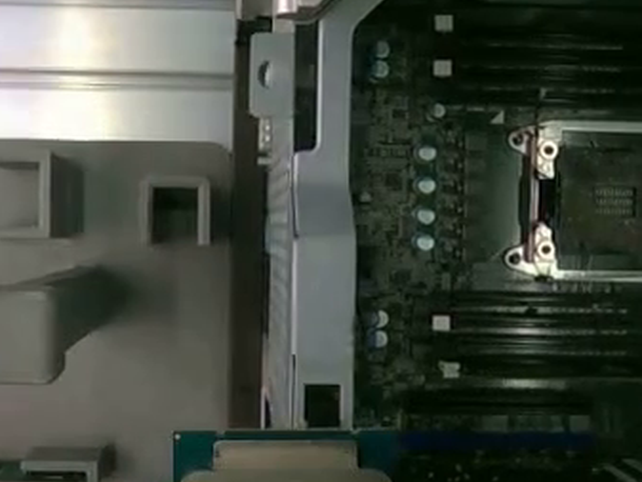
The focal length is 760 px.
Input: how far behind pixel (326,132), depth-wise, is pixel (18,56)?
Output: 13.5 centimetres.
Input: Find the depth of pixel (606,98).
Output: 36.9 centimetres.
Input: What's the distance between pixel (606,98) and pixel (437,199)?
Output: 9.3 centimetres.
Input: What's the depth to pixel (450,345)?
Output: 36.0 centimetres.
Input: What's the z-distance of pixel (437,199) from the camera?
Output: 36.2 centimetres.
